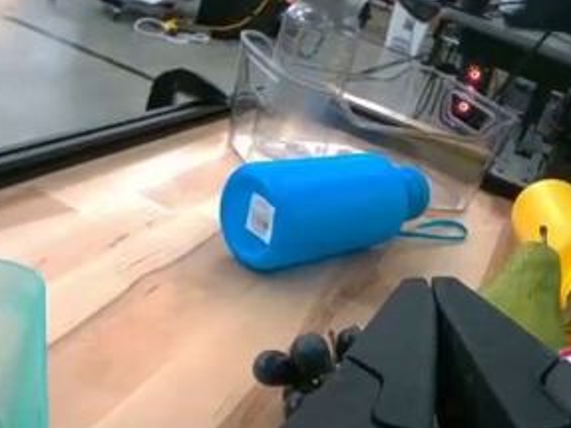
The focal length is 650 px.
How wide does the blue bottle near x=313, y=210 measure?
Answer: 7.0cm
Depth reading at the blue bottle near x=313, y=210?
Answer: 43.8cm
How far does the yellow bottle near x=552, y=206 lie from the point of view of this shot?
Answer: 55.6cm
